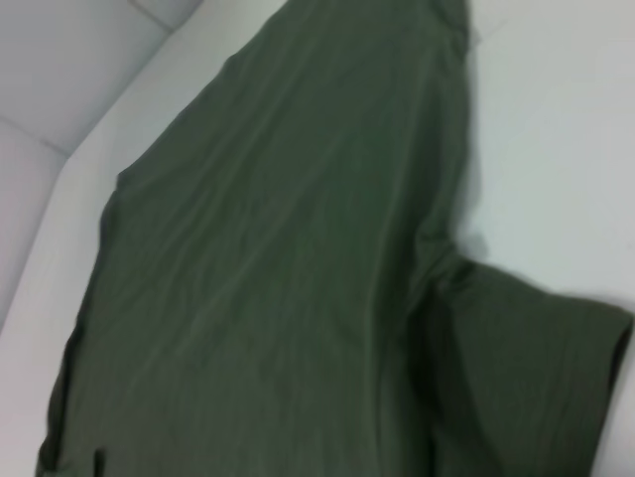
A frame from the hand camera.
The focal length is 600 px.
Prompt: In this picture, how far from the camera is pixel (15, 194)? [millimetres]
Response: 1119 millimetres

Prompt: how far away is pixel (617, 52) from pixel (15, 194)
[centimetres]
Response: 110 centimetres

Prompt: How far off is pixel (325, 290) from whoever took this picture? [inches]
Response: 14 inches

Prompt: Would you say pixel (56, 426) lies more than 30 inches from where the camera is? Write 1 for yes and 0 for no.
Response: 0

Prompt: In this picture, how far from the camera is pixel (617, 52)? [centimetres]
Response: 28 centimetres

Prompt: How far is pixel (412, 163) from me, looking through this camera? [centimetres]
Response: 34 centimetres

